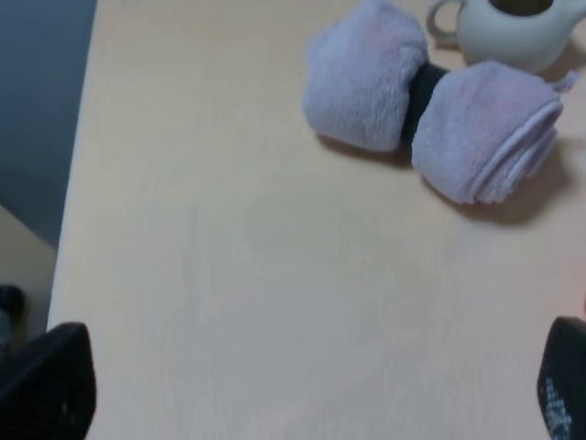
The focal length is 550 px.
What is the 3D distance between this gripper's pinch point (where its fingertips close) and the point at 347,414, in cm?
24.6

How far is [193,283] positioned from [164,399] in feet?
0.27

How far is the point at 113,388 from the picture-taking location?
0.37m

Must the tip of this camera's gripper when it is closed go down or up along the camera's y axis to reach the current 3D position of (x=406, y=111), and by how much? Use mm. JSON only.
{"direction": "up", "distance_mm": 109}

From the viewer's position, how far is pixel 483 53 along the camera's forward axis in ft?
1.45

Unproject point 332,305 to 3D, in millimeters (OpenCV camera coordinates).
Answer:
(24, 57, 386)

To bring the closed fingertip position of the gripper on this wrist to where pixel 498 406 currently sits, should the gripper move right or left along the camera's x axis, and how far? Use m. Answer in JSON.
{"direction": "right", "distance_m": 0.120}

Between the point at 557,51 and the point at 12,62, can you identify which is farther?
the point at 12,62

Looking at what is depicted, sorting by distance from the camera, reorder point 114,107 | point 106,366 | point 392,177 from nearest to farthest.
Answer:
point 106,366, point 392,177, point 114,107

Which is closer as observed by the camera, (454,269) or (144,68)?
(454,269)

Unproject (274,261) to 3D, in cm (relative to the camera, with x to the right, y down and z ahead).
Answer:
(-1.8, 2.8, 40.6)

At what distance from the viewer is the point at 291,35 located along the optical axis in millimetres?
514

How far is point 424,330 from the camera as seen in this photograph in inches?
14.63

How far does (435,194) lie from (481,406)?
15.3cm

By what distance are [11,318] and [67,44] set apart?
823 mm

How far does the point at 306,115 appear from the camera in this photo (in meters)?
0.42

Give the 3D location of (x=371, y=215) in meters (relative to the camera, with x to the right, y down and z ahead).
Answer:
(0.055, -0.006, 0.416)

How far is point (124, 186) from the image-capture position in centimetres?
45.0

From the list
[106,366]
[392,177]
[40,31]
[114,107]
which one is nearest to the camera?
[106,366]

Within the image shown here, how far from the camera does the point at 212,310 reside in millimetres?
393

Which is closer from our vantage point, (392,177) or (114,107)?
(392,177)

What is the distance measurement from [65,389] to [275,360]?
0.27 metres

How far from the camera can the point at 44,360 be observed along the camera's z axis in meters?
0.10

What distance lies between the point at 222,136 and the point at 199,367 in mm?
192

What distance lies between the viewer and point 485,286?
38.2 cm

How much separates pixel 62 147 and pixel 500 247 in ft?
2.28

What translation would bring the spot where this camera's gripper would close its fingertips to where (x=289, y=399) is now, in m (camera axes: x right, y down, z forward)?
(-0.009, 0.083, 0.235)
